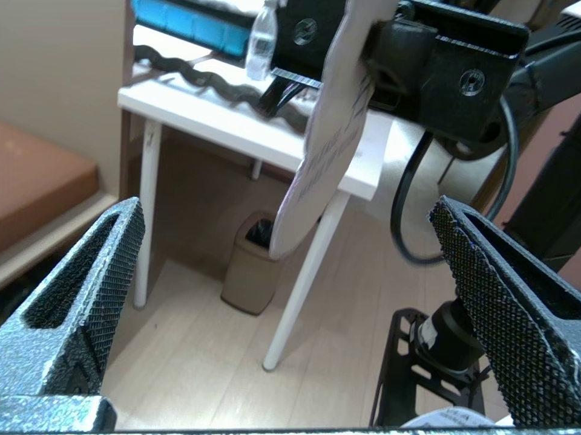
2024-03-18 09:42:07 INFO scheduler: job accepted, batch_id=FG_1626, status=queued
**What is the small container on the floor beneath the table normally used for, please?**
It is normally used for holding rubbish.

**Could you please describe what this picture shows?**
A view between two dark, textured gripper fingers shows a white table with a clear bottle and other items on it, a small bin on a wooden floor, and black robotic equipment on the right.

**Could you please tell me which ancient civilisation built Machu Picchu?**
The Inca civilisation

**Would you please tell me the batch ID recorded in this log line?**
FG_1626

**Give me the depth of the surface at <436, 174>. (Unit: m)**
2.92 meters.

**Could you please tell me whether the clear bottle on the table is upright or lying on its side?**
The clear bottle is standing upright.

